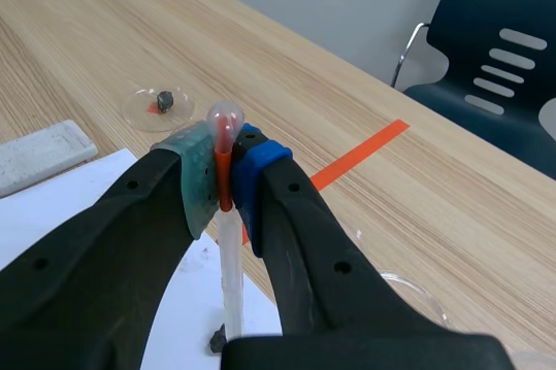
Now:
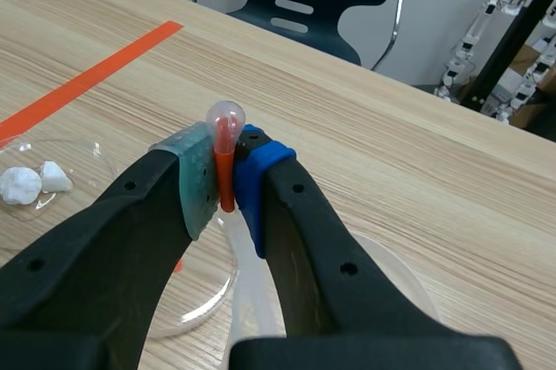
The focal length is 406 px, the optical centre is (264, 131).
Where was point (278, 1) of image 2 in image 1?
[476, 80]
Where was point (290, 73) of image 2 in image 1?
[501, 186]
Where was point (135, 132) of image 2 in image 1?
[376, 218]
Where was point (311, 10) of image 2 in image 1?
[511, 94]
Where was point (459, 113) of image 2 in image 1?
out of view
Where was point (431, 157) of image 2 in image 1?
out of view
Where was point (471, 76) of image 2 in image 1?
out of view
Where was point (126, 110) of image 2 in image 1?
[368, 198]
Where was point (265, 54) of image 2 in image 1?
[479, 163]
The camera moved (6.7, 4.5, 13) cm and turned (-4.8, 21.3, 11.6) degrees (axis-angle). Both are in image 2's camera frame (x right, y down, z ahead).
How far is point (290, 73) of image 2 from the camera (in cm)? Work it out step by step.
In image 1: (501, 186)
Lens distortion: small
Corrected for the turn = (501, 186) rotated by (4.8, -21.3, -11.6) degrees = (330, 119)
Disparity in y = 119 - 73 = 46 px
Pixels from centre = 119 - 131 = -12 px
Depth = (focal length × move down - pixels from centre × move ahead) / disparity = (406 × 4.5 - (-12) × 13) / 46 = (1827 - (-156)) / 46 = 1983 / 46 = 43.1 cm
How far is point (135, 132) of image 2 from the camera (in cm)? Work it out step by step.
In image 1: (376, 218)
Lens distortion: small
Corrected for the turn = (376, 218) rotated by (4.8, -21.3, -11.6) degrees = (234, 172)
Disparity in x = 234 - 135 = 99 px
Pixels from centre = 234 - 264 = -30 px
Depth = (focal length × move right - pixels from centre × move ahead) / disparity = (406 × 6.7 - (-30) × 13) / 99 = (2720.2 - (-390)) / 99 = 3110.2 / 99 = 31.4 cm
